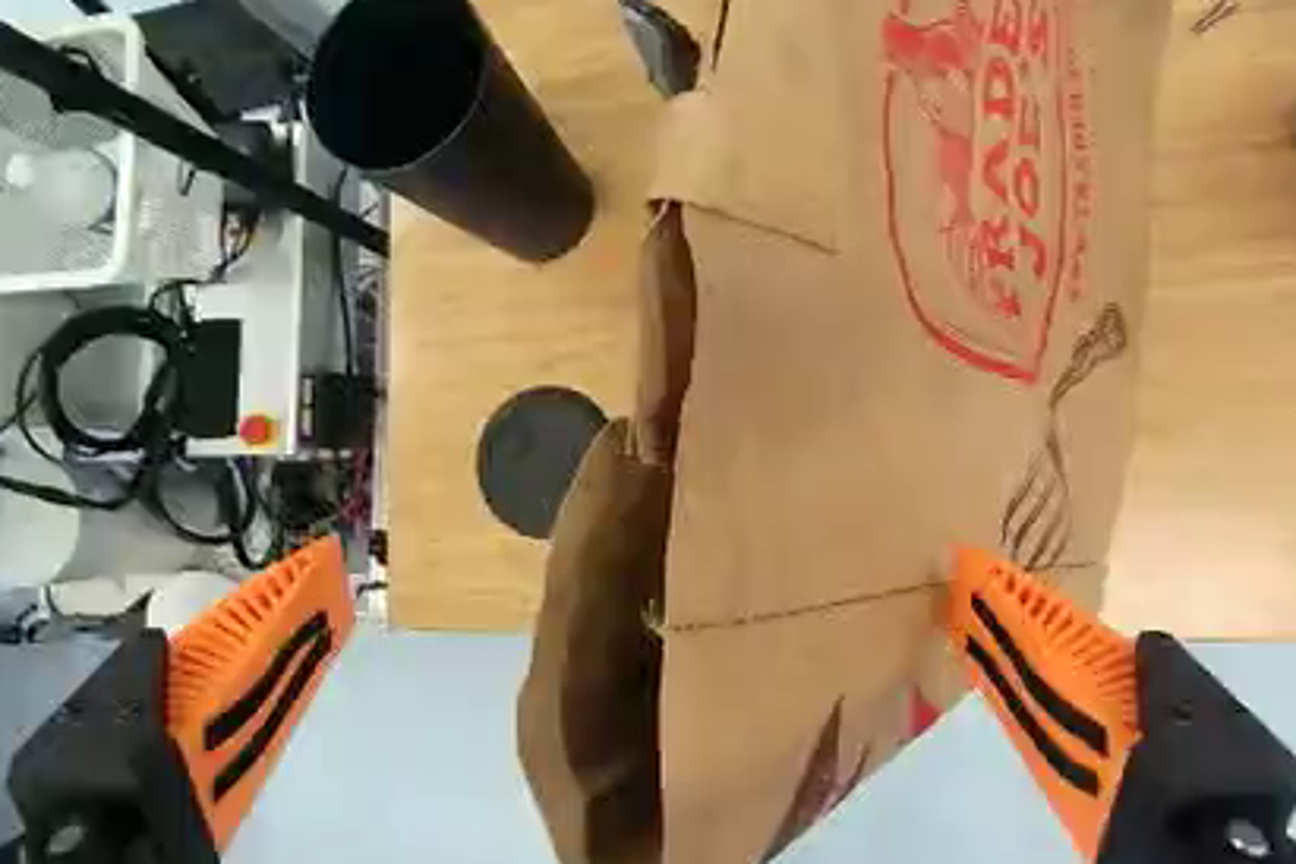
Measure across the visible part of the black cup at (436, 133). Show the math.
Real size ≈ 15.1 cm
Opposite edges: (349, 5), (519, 256)
Size in pixels = √((519 − 349)² + (256 − 5)²) = 303 px
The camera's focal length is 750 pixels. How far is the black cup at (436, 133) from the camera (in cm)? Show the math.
Depth = focal length × real size / size in pixels = 750 × 15.1 / 303 = 37.4 cm
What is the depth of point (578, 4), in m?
0.495
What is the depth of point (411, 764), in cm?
123.4
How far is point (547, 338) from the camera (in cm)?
47.7
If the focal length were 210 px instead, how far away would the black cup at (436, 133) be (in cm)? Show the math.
Depth = focal length × real size / size in pixels = 210 × 15.1 / 303 = 10.5 cm
